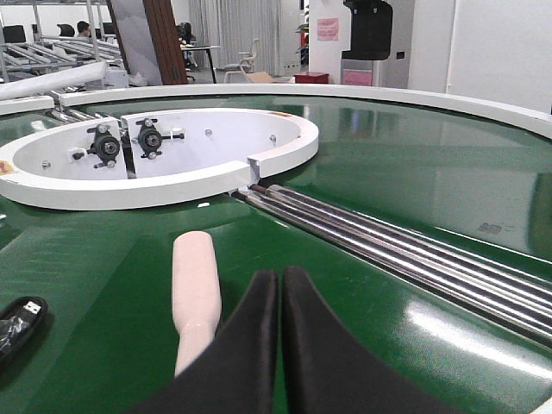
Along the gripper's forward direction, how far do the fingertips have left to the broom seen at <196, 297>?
17.2 centimeters
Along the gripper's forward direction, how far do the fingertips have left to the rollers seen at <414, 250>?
33.7 centimeters
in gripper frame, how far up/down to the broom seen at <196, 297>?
Down 12.0 centimeters
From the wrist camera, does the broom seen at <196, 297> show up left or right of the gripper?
Left
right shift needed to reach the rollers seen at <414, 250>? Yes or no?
Yes
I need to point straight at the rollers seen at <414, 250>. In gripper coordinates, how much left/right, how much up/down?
Right 16.4 centimeters, down 17.1 centimeters
